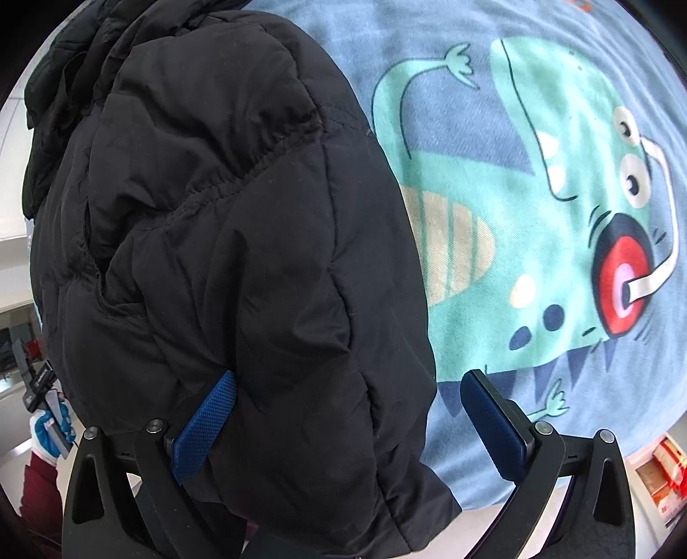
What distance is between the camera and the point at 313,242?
9.3cm

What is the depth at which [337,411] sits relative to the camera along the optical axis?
91 millimetres

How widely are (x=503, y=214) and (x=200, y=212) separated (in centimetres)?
18.4

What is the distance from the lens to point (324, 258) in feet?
0.309

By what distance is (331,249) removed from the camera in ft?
0.316

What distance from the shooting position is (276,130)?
0.106m

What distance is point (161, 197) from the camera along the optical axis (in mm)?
126

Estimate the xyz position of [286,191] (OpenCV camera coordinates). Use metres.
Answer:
(-0.024, -0.040, 0.097)

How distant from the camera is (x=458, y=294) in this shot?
161 mm

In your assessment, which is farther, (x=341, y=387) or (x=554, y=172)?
(x=554, y=172)

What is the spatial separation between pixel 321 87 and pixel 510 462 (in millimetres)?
166

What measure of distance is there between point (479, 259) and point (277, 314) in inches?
5.04

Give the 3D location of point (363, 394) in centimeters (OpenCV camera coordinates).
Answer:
(0.6, 3.9, 9.8)

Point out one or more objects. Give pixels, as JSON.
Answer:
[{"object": "blanket", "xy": [536, 64]}, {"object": "dark red sleeve", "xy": [42, 492]}, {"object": "jacket", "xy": [223, 215]}]

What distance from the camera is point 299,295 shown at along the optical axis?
0.307 feet

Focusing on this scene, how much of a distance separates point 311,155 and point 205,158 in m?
0.071

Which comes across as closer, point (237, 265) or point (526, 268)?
point (237, 265)
